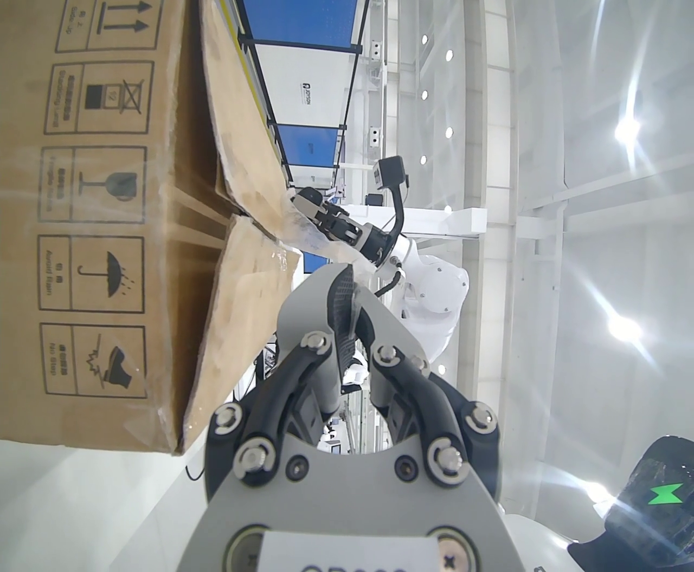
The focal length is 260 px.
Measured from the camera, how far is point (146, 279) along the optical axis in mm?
109

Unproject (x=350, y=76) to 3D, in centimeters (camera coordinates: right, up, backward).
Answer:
(-4.4, 236.2, -283.0)

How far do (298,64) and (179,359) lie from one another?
3.542 m

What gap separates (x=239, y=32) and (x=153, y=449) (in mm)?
3415

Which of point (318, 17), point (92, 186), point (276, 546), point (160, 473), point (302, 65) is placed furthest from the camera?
point (302, 65)

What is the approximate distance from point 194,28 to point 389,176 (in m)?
0.260

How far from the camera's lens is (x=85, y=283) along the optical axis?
0.106m

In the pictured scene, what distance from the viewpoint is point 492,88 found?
5047 millimetres

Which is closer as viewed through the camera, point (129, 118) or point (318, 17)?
point (129, 118)

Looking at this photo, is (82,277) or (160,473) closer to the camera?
(82,277)

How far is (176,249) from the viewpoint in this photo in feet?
0.383

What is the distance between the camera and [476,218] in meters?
5.166

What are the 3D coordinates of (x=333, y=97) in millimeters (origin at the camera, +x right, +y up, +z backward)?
(-266, 2389, -3197)

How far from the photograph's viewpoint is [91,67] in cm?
10.0

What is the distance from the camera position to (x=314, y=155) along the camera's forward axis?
15.681ft

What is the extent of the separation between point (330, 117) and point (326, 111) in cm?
12.7

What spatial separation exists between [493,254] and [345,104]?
159.48 inches

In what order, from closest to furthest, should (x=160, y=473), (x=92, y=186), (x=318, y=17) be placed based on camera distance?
(x=92, y=186), (x=160, y=473), (x=318, y=17)

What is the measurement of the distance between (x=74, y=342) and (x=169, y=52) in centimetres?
13.5

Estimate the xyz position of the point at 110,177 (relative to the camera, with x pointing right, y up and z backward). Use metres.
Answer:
(-0.104, 0.046, -0.105)

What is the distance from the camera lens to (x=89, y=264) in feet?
0.347

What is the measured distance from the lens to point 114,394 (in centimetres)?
11.1

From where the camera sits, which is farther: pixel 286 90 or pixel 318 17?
pixel 286 90
